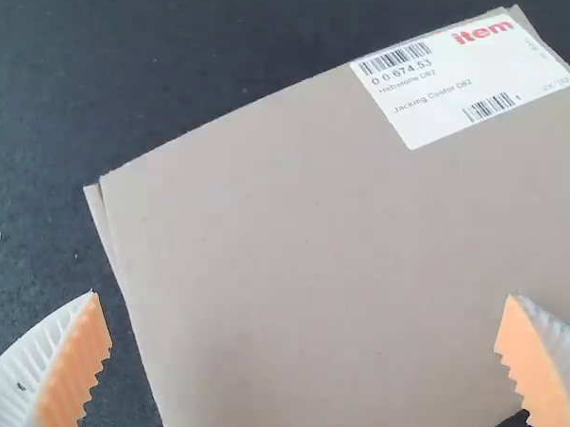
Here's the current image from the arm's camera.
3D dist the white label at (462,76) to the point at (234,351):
5 inches
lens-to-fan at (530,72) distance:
can't see any fan
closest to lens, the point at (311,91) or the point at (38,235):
the point at (311,91)
